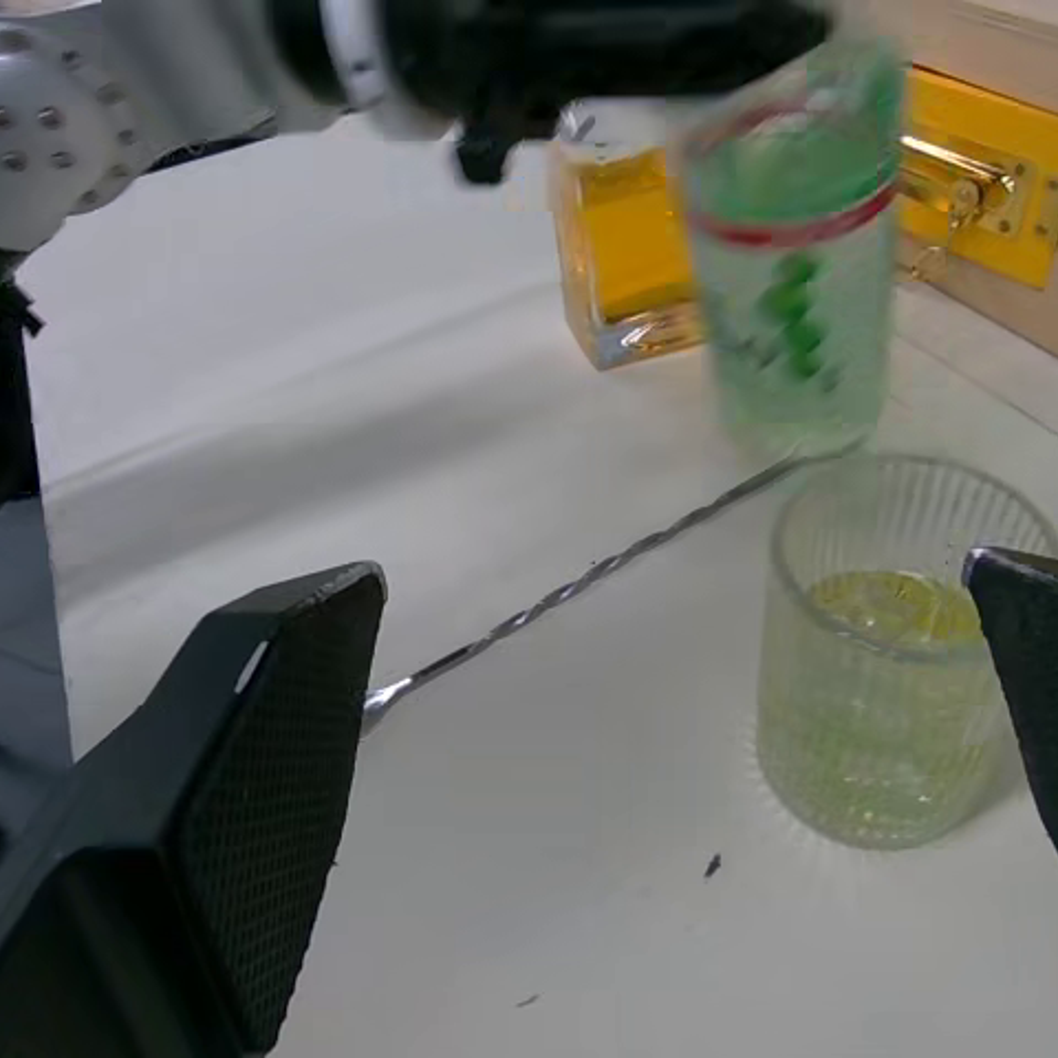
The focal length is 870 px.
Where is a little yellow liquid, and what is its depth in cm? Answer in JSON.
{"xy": [876, 728], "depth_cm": 20.3}
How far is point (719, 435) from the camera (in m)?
0.38
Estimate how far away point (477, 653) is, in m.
0.31
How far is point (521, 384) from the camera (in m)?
0.42
